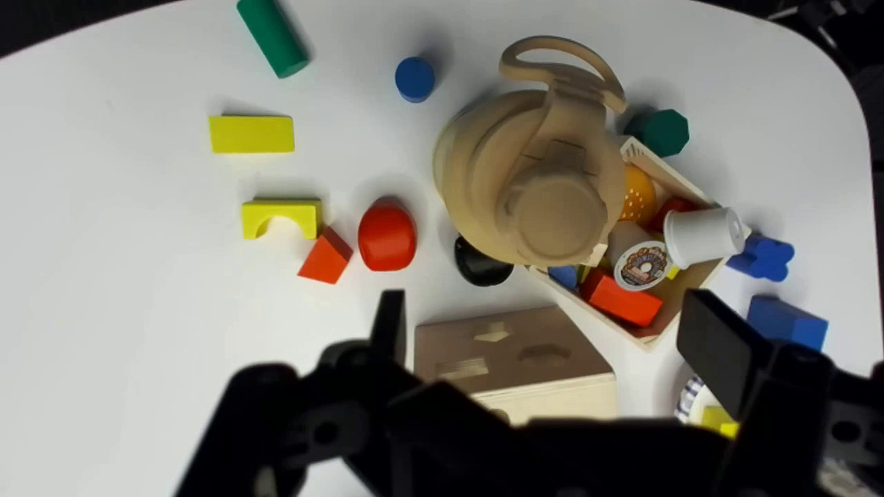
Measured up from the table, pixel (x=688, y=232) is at 7.3 cm.
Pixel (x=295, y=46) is 1.6 cm above the table.
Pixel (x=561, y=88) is 22.8 cm above the table.
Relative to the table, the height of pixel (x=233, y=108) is 0.0 cm.
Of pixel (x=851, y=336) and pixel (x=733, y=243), pixel (x=733, y=243) is higher.
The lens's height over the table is 44.9 cm.
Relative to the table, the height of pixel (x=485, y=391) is 13.3 cm.
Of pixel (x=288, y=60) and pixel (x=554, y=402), pixel (x=288, y=60) is lower.
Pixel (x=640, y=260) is 6.1 cm above the table.
